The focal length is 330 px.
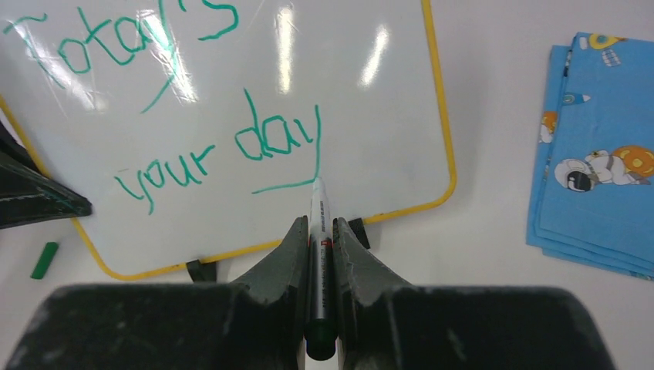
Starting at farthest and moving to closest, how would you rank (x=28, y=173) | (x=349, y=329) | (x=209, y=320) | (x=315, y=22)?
(x=28, y=173), (x=315, y=22), (x=349, y=329), (x=209, y=320)

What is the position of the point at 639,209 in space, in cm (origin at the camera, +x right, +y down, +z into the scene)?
(27.2, 2.0, 28.6)

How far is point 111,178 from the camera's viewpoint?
296 mm

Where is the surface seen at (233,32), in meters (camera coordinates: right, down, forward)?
(-0.070, -0.116, 0.251)

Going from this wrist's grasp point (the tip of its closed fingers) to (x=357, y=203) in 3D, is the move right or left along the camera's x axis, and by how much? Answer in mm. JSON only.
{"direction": "right", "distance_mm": 30}

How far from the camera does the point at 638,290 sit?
0.856 feet

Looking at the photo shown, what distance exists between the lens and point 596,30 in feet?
1.36

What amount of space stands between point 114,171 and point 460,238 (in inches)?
12.56

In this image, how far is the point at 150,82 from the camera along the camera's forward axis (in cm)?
26.6

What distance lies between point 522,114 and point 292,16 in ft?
0.91

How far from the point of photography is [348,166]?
0.29 m

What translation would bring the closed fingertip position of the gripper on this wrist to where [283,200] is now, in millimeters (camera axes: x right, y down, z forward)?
(-35, -4, 148)

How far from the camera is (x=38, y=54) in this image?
259 mm

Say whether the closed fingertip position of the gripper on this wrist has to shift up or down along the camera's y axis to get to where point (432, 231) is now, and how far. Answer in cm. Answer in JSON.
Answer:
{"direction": "down", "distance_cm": 2.6}

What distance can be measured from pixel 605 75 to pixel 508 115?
11.2cm

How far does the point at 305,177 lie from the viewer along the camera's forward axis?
289 millimetres

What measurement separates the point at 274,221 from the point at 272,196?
24 millimetres

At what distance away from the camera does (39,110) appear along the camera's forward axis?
0.28m

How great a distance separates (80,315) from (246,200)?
10.66 inches

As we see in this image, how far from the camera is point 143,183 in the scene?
29.7 centimetres

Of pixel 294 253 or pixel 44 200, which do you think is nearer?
pixel 294 253

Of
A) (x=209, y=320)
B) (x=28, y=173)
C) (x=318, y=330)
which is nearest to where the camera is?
(x=209, y=320)

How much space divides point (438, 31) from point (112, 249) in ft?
1.59

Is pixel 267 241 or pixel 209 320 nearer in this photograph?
pixel 209 320

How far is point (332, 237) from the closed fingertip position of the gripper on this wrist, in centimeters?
2.0

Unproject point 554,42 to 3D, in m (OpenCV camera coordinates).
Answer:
(0.290, -0.183, 0.418)

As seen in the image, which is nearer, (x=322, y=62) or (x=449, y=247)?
(x=322, y=62)
